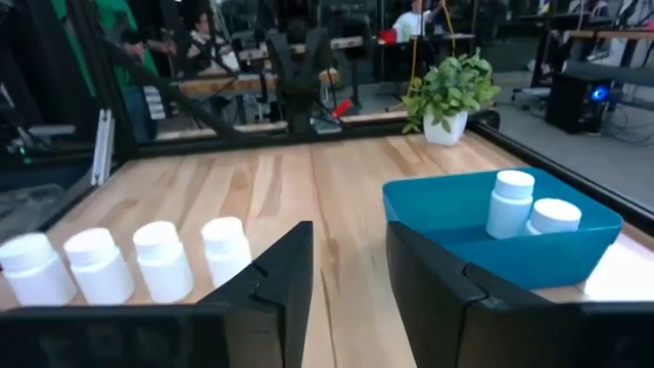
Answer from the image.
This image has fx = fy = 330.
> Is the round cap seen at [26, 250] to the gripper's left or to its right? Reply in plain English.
To grasp the round cap seen at [26, 250], the jaws have to slide left.
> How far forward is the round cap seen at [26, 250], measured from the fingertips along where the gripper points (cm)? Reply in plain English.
The fingertips would come level with the round cap seen at [26, 250] after a forward move of 15.6 cm.
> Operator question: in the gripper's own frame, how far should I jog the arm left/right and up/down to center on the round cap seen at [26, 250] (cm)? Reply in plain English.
The alignment correction needed for the round cap seen at [26, 250] in the end effector's frame is 27.8 cm left and 10.6 cm down.
